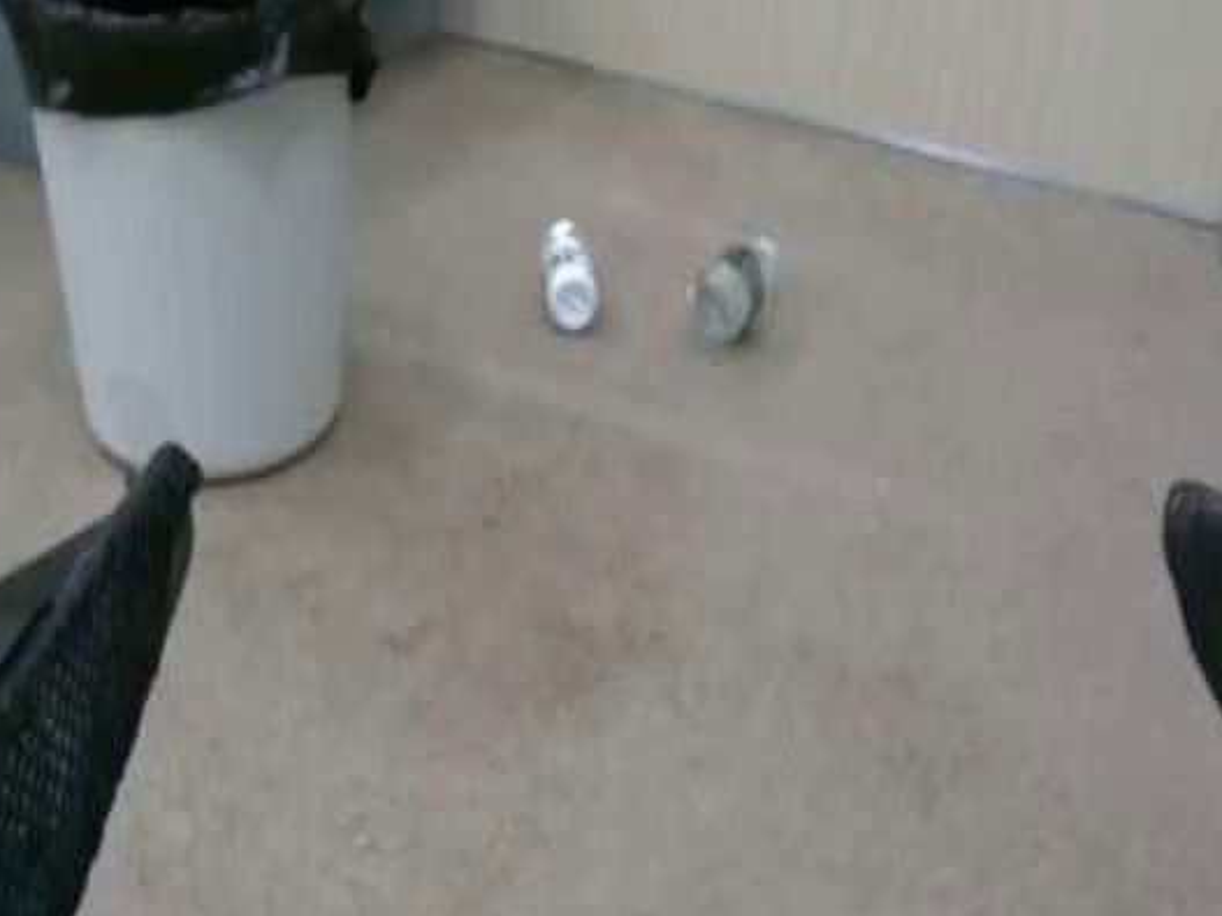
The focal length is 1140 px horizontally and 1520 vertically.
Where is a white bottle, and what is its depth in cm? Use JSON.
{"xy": [573, 293], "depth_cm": 107.7}
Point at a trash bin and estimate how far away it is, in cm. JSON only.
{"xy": [195, 73], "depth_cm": 71.4}
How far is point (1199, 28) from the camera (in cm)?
145.5
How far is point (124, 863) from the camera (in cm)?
58.1
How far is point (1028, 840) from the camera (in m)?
0.642
